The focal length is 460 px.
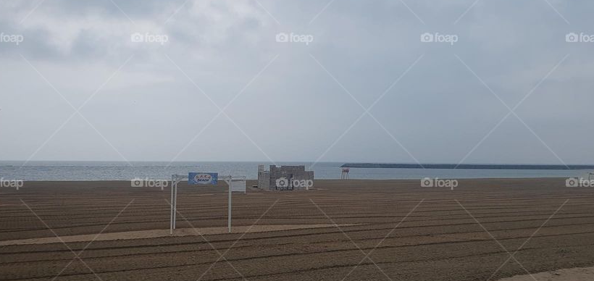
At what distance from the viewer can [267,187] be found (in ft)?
116

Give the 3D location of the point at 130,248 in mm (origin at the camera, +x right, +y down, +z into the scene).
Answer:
(-4173, 2703, 11419)

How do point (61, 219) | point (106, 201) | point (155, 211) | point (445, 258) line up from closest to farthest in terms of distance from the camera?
point (445, 258) < point (61, 219) < point (155, 211) < point (106, 201)

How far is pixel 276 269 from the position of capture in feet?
31.0

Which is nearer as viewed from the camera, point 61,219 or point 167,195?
point 61,219

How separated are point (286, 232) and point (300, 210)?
21.0 ft

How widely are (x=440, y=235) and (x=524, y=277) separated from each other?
15.8 feet

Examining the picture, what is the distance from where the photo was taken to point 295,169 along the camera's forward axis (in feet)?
121

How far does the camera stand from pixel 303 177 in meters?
37.3

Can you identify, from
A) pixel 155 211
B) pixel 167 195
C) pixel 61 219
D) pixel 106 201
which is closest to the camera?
pixel 61 219

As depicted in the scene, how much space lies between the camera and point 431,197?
29346mm

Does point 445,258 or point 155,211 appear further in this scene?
point 155,211

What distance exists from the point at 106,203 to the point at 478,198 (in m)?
21.6

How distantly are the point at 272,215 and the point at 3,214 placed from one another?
10.8m

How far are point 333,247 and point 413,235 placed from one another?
3.23m

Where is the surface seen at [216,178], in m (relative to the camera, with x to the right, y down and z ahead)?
(-2.64, 1.25, 14.91)

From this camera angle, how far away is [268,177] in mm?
35475

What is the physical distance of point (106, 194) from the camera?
101 feet

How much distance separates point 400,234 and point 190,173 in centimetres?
677

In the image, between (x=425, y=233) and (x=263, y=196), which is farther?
(x=263, y=196)

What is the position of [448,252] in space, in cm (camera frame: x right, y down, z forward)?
(375, 277, 1157)

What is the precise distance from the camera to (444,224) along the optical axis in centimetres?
1653

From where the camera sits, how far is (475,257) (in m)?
11.1
